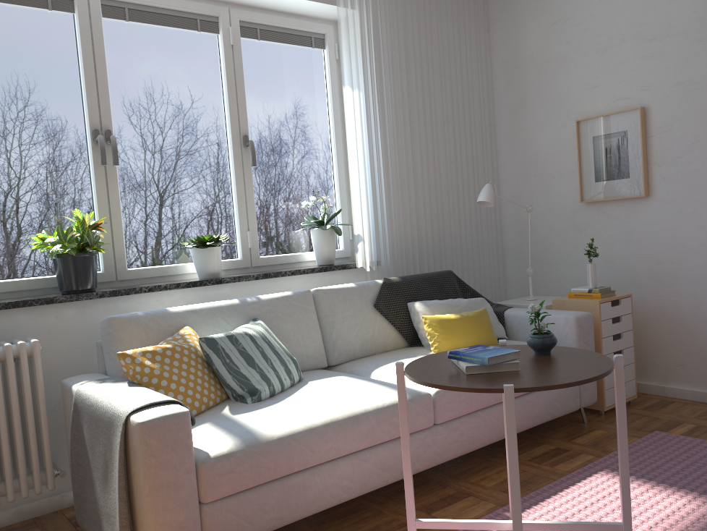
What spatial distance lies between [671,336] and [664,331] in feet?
0.16

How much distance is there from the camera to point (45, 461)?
8.51 ft

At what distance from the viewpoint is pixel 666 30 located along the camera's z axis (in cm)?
364

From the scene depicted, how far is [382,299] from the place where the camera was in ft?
11.4

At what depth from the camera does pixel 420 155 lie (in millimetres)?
4071

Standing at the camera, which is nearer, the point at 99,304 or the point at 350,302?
the point at 99,304

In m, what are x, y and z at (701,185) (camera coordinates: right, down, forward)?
(1.94, -0.44, 3.56)

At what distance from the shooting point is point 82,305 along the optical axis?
290cm

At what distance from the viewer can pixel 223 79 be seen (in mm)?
3599

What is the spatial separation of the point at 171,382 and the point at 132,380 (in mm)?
144

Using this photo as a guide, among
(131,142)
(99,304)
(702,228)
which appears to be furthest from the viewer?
(702,228)

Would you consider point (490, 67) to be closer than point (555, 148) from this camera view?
No

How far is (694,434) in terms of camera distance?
3119 millimetres

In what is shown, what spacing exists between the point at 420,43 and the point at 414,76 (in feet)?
0.72

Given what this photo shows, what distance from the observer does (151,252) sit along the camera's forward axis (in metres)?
3.35

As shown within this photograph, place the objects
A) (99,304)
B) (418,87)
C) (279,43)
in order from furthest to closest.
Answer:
(418,87), (279,43), (99,304)

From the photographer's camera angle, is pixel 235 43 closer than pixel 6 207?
No

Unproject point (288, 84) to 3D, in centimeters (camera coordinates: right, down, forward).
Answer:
(-39, -109, 388)

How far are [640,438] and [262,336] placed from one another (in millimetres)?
1921

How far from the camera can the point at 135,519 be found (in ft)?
6.62

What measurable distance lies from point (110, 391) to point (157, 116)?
1.67 m

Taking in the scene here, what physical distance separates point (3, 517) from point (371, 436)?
160cm

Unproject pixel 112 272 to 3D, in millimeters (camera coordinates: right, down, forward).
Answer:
(-1196, 35, 3191)
